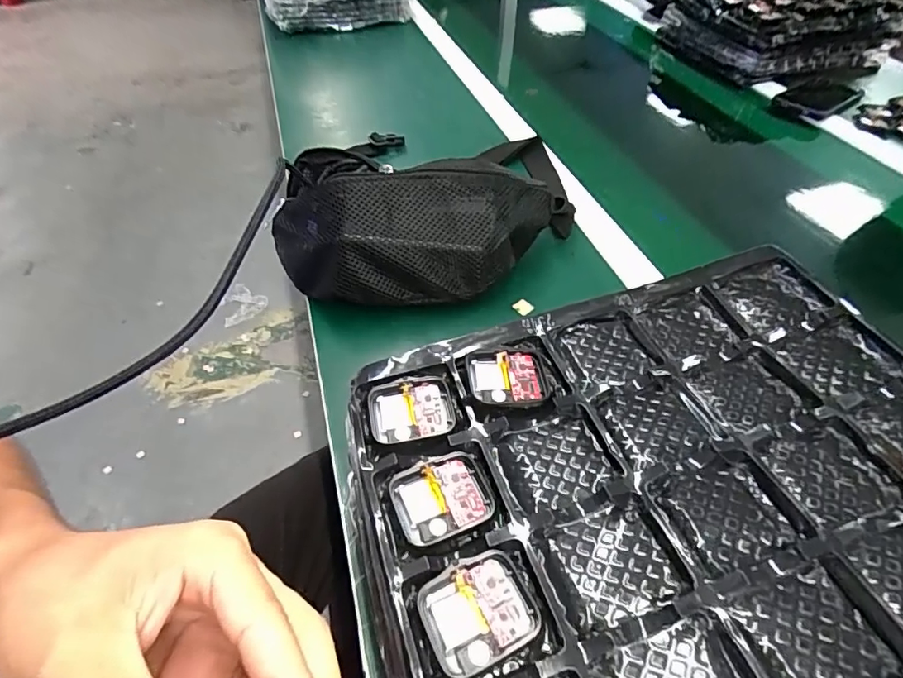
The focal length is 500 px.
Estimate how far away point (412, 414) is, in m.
0.255
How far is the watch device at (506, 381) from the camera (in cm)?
26.6
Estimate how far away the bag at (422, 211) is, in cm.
45.8
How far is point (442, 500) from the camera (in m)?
0.225
